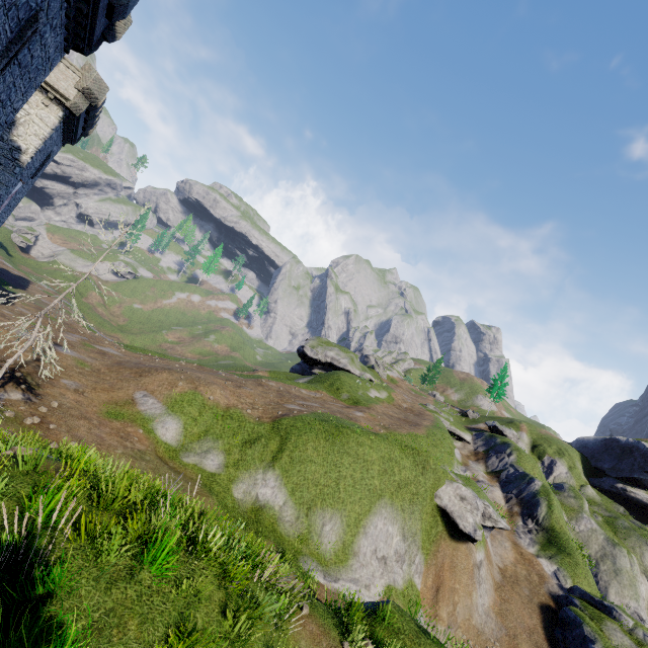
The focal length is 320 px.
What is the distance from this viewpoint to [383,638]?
9.18m

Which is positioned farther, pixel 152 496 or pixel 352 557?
pixel 352 557

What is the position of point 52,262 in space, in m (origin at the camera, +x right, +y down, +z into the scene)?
(-63.56, -14.32, 75.75)

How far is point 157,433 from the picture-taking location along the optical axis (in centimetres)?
1753

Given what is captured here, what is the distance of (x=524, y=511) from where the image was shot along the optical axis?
94.9 ft

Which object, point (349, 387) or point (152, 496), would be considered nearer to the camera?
point (152, 496)

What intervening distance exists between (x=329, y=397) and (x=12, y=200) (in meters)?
31.9

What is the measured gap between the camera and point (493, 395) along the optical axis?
190ft

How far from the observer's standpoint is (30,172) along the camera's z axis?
25.0 metres

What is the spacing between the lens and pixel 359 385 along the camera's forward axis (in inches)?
1591

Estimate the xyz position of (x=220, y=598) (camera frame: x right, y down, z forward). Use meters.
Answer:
(-2.04, 5.40, 6.36)

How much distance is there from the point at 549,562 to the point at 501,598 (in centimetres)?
701

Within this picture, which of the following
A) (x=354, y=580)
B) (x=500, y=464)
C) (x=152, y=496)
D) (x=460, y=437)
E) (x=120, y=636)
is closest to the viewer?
(x=120, y=636)

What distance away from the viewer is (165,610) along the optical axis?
554cm

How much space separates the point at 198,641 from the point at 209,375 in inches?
852

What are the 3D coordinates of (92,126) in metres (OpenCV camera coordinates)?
(-20.71, -17.72, 29.00)

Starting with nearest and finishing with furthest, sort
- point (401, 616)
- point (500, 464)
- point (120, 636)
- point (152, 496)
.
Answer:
point (120, 636) → point (152, 496) → point (401, 616) → point (500, 464)

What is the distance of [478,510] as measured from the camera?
19969mm

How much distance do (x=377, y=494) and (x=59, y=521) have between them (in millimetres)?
17161

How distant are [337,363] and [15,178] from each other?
3936 cm

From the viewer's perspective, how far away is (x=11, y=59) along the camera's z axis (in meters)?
10.3

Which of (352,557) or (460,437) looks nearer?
(352,557)

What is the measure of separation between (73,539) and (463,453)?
142 feet
